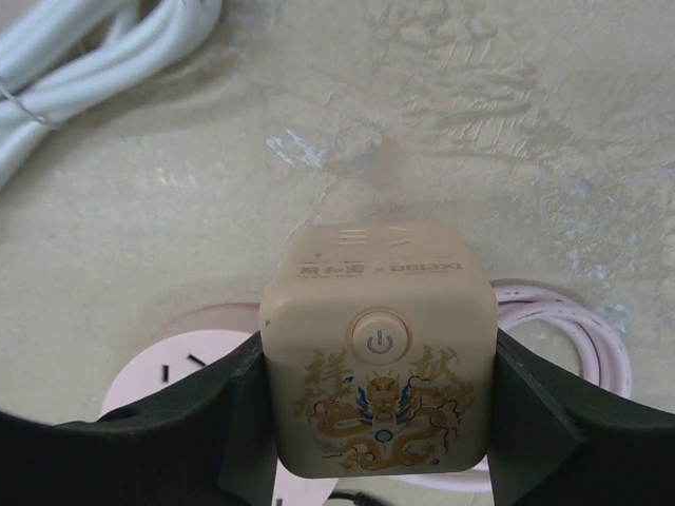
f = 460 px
Looking at this photo, what's the depth of the spot at pixel (659, 114)? Give it in cm. Just the number.

18.4

Find the distance between the spot at pixel (643, 365) and the camera. Give it in cm. Just the number.

20.7

Looking at this photo, what's the depth of the spot at pixel (108, 44)? Give it in cm. Just the number.

16.6

Distance of the spot at pixel (550, 305) from the lens? Give it in cm. Just the number.

20.2

Quick one: depth of the spot at pixel (274, 120)? Give it in cm. Just the number.

19.3

